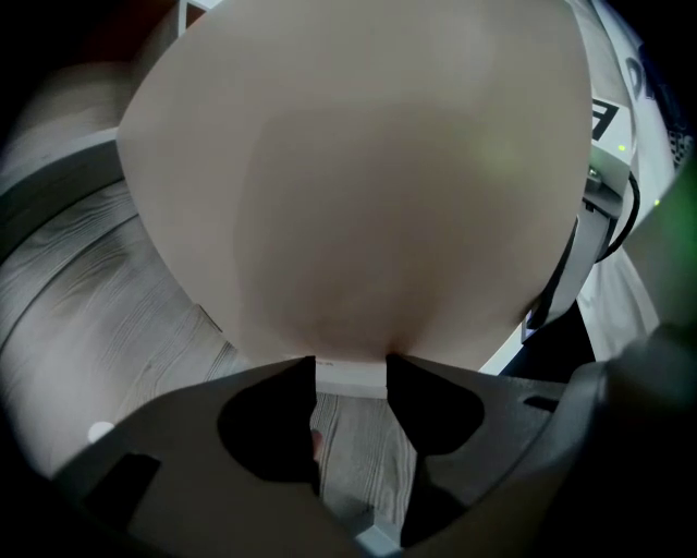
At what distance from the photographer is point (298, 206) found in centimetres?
5.3

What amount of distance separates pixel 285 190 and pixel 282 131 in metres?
0.019

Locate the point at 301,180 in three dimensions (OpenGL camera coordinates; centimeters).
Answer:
(-1.6, 3.1, -4.7)

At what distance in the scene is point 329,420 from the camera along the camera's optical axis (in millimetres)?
174

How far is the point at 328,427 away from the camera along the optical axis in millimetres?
166

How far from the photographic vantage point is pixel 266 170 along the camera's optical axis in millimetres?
45

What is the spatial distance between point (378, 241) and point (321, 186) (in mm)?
27

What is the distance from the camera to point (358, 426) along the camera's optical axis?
6.47 inches

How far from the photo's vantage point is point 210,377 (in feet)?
0.734

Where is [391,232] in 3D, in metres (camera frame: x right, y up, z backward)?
(0.014, 0.016, -0.056)

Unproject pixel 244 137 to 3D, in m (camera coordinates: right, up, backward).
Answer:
(-0.034, 0.045, -0.038)

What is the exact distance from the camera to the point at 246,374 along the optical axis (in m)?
0.056

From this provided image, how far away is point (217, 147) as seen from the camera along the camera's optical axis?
0.131 ft

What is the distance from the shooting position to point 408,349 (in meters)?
0.099
